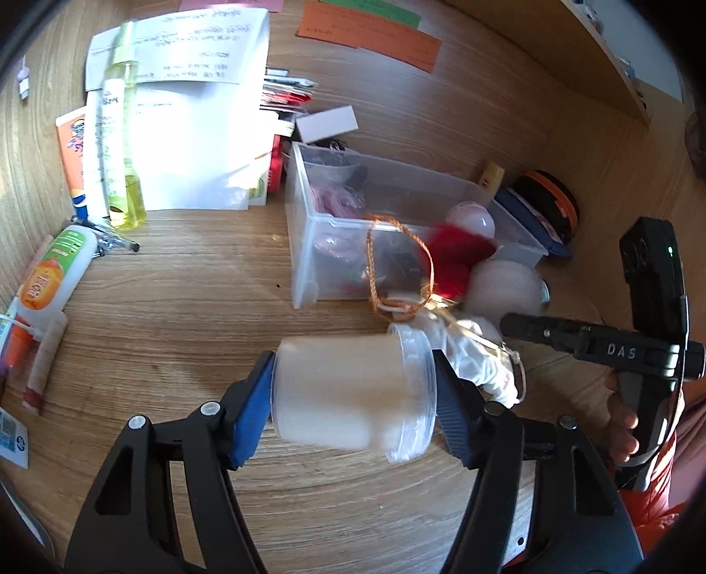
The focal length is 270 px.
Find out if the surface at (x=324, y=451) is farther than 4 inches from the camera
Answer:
yep
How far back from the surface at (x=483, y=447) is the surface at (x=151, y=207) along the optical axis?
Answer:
The surface at (x=151, y=207) is 6.9 inches farther back.
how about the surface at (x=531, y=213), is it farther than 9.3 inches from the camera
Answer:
yep
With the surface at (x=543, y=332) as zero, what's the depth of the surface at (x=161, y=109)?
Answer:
The surface at (x=161, y=109) is farther by 0.9 inches.
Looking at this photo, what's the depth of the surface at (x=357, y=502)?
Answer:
Depth: 4.4 inches.
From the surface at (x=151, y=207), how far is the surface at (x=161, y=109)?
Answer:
Estimated: 4.5 inches.
